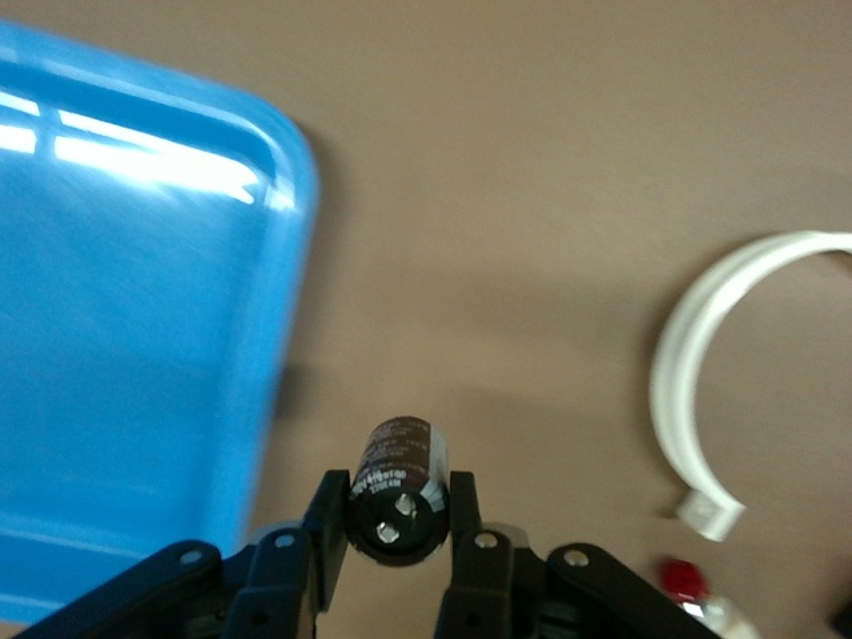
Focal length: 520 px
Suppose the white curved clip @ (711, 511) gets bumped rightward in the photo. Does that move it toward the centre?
no
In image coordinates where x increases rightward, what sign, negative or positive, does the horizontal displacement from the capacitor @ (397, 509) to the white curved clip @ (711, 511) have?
positive
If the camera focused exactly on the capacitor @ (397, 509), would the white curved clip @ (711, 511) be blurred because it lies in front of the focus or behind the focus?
behind the focus
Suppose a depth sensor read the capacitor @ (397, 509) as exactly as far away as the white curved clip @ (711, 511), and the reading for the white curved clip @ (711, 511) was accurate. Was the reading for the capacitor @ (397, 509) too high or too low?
too high
